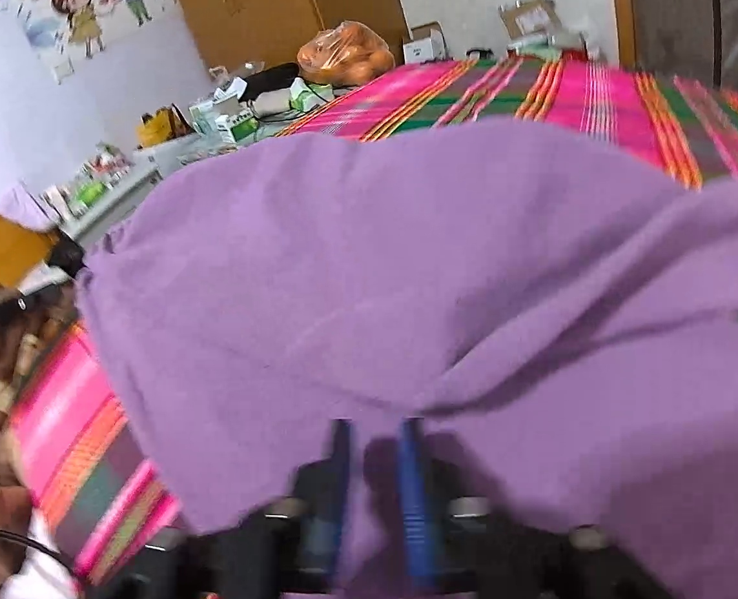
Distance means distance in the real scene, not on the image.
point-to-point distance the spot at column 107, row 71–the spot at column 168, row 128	0.47 metres
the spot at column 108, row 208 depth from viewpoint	1.11 metres
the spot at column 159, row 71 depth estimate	1.46 metres
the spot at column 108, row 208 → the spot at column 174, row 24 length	1.08 metres
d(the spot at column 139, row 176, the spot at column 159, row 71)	0.72 metres
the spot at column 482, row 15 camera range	1.30 metres
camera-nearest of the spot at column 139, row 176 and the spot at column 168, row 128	The spot at column 139, row 176
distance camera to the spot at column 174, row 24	1.41 metres
